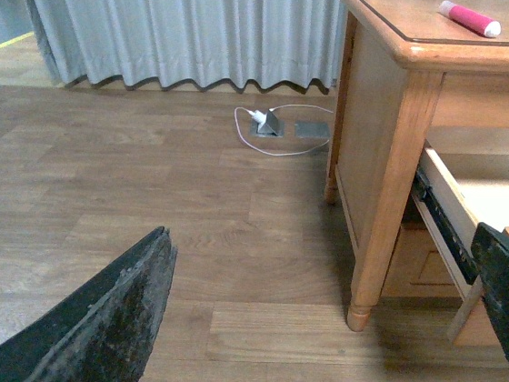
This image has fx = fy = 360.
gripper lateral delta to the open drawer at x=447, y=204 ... right 0.162 meters
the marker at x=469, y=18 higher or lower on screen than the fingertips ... higher
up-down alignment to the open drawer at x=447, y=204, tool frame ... down 0.155 meters
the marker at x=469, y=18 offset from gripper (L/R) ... right 0.191 meters
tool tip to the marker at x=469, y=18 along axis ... 0.337 meters
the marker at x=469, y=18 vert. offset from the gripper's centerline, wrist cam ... up 0.013 meters
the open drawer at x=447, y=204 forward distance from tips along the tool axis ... 0.231 meters
